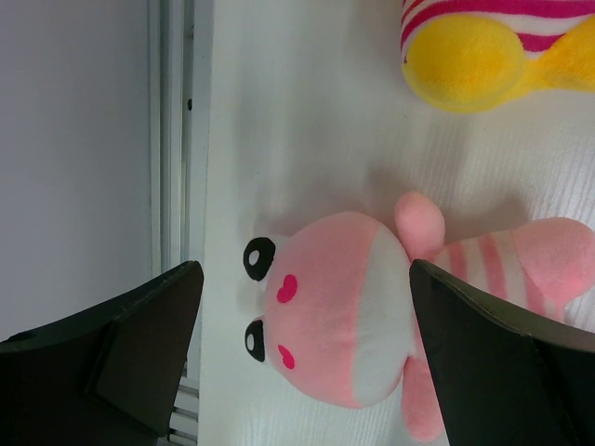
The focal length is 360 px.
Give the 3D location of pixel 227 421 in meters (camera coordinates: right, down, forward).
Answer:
(-0.069, 0.182, 0.331)

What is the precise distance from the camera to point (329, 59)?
0.228 meters

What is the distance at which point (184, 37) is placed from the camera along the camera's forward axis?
0.876 feet

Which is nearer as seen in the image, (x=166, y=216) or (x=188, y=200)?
(x=188, y=200)

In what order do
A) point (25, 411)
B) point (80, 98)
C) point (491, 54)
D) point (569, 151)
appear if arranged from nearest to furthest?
point (25, 411) → point (491, 54) → point (569, 151) → point (80, 98)

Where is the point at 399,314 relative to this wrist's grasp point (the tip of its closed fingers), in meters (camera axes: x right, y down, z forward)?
(0.050, 0.029, 0.043)

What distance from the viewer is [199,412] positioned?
0.338 metres

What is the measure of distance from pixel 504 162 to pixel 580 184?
4.5 centimetres

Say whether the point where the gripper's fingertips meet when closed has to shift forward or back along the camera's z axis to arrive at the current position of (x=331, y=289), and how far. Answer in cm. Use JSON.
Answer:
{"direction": "forward", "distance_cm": 3.9}

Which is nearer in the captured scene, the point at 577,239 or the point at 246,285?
the point at 577,239

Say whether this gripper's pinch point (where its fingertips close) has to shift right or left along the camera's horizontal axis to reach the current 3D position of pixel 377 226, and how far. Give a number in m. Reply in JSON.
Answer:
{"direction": "right", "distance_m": 0.042}

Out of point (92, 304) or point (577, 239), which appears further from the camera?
point (92, 304)

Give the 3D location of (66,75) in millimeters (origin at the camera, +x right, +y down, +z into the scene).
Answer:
(-153, -96, 232)

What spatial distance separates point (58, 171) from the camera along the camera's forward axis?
0.240 metres

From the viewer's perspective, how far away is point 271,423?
0.319m

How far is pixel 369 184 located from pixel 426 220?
0.052 metres

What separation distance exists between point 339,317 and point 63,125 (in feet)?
0.708

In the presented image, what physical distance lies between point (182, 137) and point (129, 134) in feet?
0.148

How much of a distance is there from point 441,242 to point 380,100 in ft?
0.312

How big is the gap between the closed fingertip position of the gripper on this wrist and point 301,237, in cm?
6.6

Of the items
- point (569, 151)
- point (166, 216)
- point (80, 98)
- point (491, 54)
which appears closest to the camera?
point (491, 54)

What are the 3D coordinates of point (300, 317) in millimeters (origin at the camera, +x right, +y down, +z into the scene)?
(-1, 50, 192)

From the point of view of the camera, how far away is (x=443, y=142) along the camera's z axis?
22.5cm

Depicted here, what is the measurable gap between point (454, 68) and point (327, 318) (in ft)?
0.417

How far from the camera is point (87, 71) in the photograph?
24.7 centimetres

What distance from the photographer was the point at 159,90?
0.975 feet

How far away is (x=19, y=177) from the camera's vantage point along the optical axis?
0.215m
